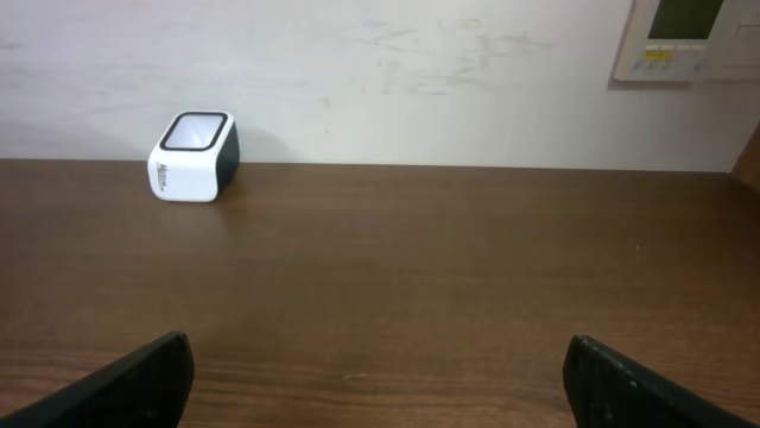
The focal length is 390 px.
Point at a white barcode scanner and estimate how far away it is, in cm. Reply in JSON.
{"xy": [192, 156], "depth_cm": 48.8}
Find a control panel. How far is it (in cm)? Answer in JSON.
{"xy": [695, 37], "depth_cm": 51.5}
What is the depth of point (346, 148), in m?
0.624
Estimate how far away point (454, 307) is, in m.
0.348
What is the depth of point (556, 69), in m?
0.554
